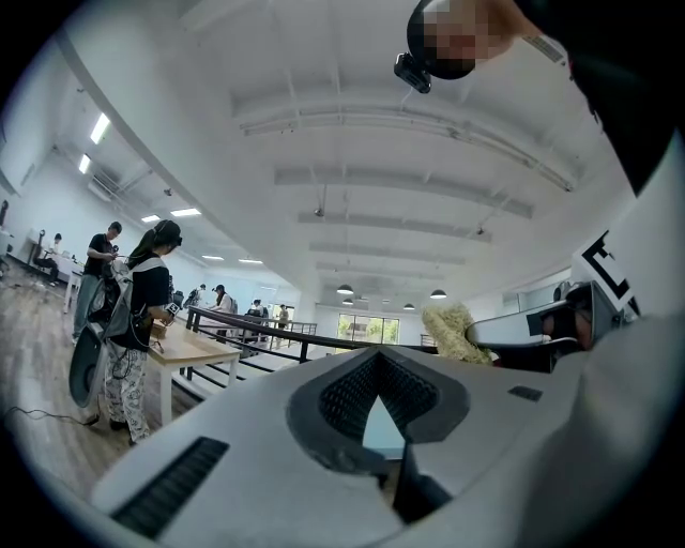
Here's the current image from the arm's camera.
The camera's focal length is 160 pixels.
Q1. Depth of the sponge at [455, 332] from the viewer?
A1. 0.5 feet

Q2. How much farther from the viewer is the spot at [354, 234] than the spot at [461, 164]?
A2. 9.5 feet

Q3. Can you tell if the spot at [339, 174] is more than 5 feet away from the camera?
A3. yep

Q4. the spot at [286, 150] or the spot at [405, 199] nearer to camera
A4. the spot at [286, 150]

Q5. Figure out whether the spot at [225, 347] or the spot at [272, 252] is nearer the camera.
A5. the spot at [225, 347]

